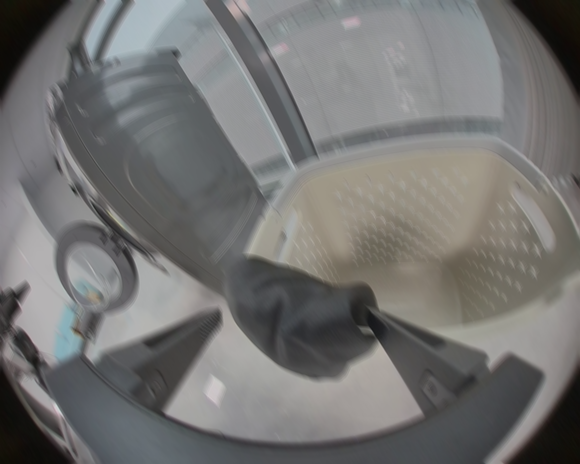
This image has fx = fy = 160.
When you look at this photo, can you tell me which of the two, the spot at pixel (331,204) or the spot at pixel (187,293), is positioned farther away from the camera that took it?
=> spot at pixel (187,293)
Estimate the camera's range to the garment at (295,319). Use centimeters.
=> 8.1
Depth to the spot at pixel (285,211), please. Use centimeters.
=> 23.2
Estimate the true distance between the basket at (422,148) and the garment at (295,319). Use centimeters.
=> 28.7
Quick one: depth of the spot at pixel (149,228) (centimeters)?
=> 25.0
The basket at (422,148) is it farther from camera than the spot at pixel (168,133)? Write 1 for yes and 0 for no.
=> 0
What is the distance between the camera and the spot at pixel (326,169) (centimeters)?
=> 25.8
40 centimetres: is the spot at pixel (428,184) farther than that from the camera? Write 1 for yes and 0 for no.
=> 0
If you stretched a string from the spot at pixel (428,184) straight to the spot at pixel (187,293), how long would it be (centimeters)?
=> 104.0
